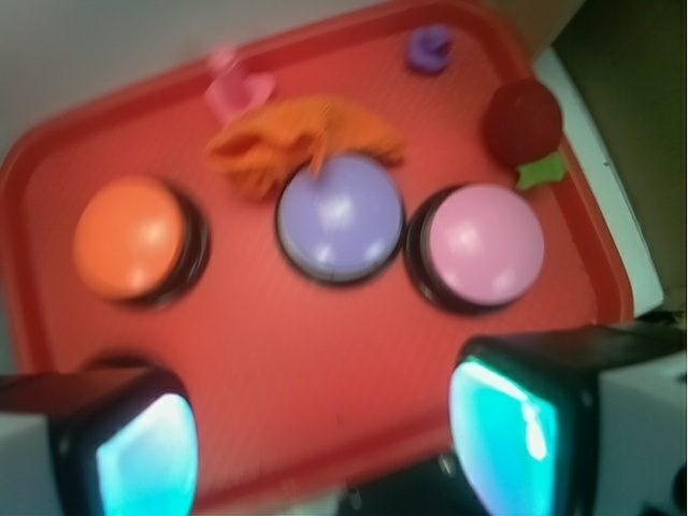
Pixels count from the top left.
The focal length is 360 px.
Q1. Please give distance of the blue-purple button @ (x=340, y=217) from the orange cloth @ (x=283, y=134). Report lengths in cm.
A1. The segment joining the blue-purple button @ (x=340, y=217) and the orange cloth @ (x=283, y=134) has a length of 5.7 centimetres.

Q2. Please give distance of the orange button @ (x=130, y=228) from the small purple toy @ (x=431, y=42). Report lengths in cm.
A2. The segment joining the orange button @ (x=130, y=228) and the small purple toy @ (x=431, y=42) has a length of 24.0 centimetres.

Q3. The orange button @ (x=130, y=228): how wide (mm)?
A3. The orange button @ (x=130, y=228) is approximately 71 millimetres in width.

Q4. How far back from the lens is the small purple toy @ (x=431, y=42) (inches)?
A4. From the lens, the small purple toy @ (x=431, y=42) is about 9.6 inches away.

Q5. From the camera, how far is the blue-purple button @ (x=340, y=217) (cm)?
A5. The estimated depth of the blue-purple button @ (x=340, y=217) from the camera is 21.2 centimetres.

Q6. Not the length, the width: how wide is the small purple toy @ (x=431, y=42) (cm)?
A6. A gripper closing on the small purple toy @ (x=431, y=42) needs an opening of about 2.9 centimetres.

